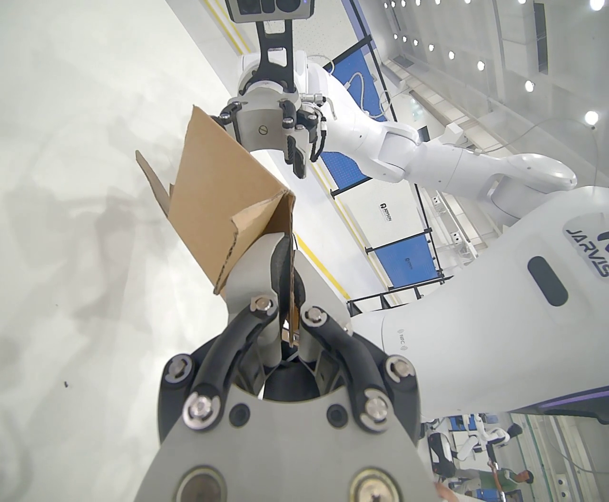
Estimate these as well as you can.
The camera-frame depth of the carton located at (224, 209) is 123 millimeters.
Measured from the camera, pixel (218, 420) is 54 millimeters away.
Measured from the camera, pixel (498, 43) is 3310 millimeters away.
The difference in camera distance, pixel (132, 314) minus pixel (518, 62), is -2973 millimeters.
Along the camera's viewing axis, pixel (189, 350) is 269 millimeters out.
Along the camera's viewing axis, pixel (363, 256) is 3972 millimeters out.
